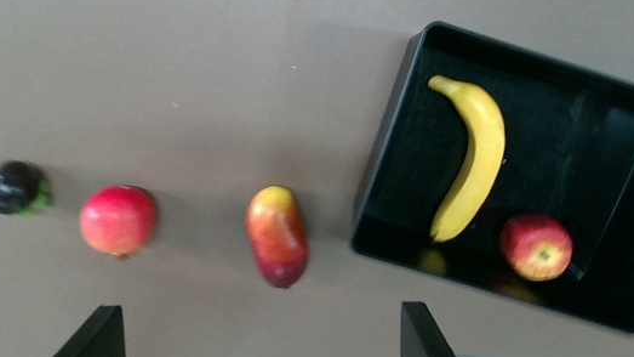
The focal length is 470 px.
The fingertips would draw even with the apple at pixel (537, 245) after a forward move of 13.2 in.
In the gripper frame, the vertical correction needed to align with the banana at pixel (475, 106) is 2.5 in up.
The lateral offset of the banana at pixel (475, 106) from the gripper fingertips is 8.0 in right.
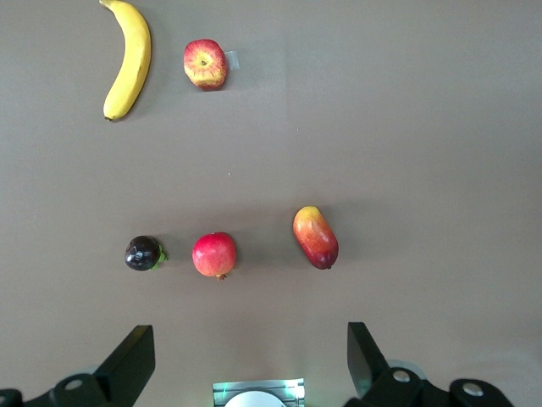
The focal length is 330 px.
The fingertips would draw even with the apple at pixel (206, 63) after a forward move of 14.0 in.
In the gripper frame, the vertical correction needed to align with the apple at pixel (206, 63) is 9.9 in up.
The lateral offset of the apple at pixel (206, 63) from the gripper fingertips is 3.7 in left.
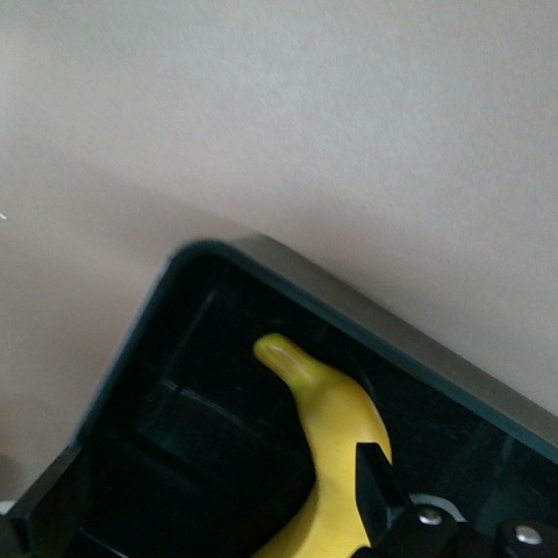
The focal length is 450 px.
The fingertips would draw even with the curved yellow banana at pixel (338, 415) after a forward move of 1.3 in.
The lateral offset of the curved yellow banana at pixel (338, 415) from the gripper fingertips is 1.9 in right.
